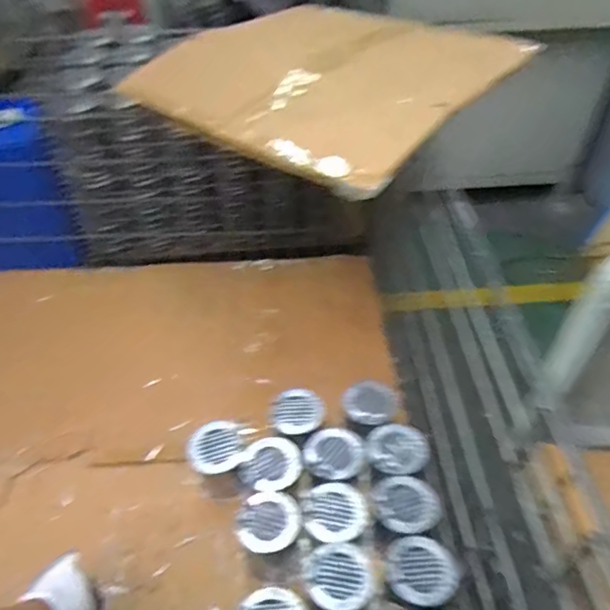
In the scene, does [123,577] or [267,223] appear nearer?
[123,577]

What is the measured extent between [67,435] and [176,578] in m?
0.36

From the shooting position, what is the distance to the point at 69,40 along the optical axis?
60.22 inches

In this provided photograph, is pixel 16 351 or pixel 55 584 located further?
pixel 16 351

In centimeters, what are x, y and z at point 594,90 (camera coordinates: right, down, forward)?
(105.6, -78.3, 191.0)

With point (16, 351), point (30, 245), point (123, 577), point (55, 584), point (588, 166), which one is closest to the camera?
point (55, 584)

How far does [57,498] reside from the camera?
35.04 inches

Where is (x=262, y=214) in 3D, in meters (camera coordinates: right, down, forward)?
(-0.135, -0.289, 1.677)

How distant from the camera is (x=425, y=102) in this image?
1002mm

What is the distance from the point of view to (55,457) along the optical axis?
948mm

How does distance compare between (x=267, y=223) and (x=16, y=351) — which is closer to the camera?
(x=16, y=351)

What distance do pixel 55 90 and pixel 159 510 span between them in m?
1.37

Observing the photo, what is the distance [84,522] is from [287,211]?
1.08 m

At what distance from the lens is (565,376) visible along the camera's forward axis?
1.394 feet

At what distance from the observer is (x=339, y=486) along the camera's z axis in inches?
30.92

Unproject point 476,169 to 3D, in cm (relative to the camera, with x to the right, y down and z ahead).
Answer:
(69.5, -55.0, 211.5)

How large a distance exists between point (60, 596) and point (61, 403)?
1.808ft

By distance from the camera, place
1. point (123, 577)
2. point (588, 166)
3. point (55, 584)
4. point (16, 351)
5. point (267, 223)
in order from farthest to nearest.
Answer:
point (588, 166) → point (267, 223) → point (16, 351) → point (123, 577) → point (55, 584)

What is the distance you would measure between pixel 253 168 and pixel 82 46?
2.118 ft

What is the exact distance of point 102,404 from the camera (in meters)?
1.06

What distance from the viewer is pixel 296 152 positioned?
2.515ft

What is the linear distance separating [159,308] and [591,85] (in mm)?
1730

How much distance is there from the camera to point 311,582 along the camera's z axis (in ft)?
2.25
